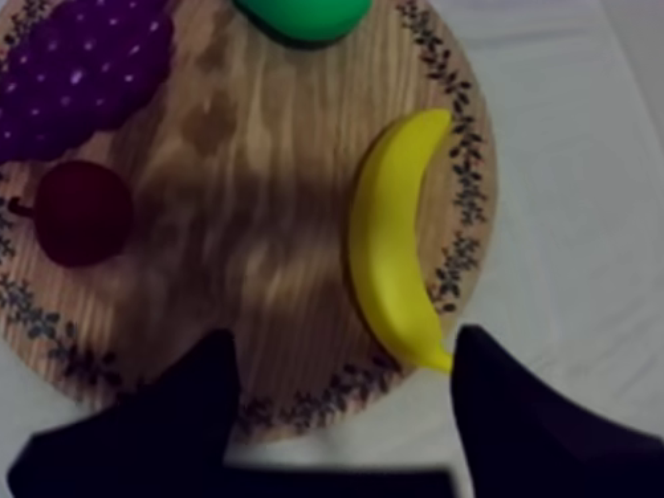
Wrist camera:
| the spot at pixel (37,68) distance from viewpoint | 0.188 meters. |
| shallower of the spot at pixel (502,162) and the spot at pixel (264,380) | The spot at pixel (264,380). |
| the spot at pixel (80,307) camera depth | 0.221 meters. |
| the spot at pixel (292,355) depth from viewpoint | 0.249 meters. |
| the spot at pixel (359,441) range from camera | 0.263 meters. |
| the spot at pixel (430,58) z-depth | 0.290 meters. |
| direct distance the spot at pixel (264,380)–the spot at pixel (359,441) | 0.065 meters. |
